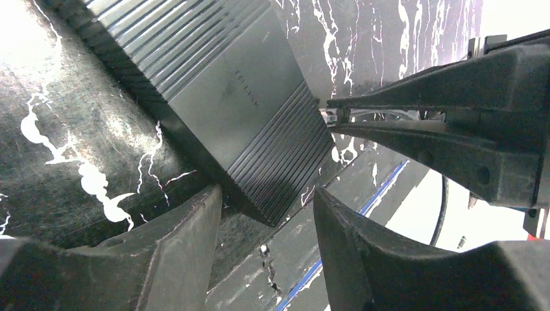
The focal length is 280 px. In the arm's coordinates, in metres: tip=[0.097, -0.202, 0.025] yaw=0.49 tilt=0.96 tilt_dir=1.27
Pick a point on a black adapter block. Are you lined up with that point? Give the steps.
Black adapter block: at (195, 53)
Spot straight below the gripper: (265, 191)
Gap right in the image ≈ -0.039 m
Gap up in the image ≈ 0.066 m
Image right, in the arm's axes = (cos(yaw), sin(yaw)) = (cos(0.49), sin(0.49)) = (0.882, 0.471)
Image up, in the arm's axes = (-sin(yaw), cos(yaw)) = (-0.471, 0.882)
Move = gap right × image right + gap up × image up = -0.039 × (0.882, 0.471) + 0.066 × (-0.471, 0.882) = (-0.065, 0.040) m
Goal = tip + move = (0.097, -0.202) + (-0.065, 0.040) = (0.032, -0.162) m
Distance to move = √((-0.065)² + 0.040²) = 0.076 m
Lined up (within 0.02 m)? 0.076 ≥ 0.02, so no
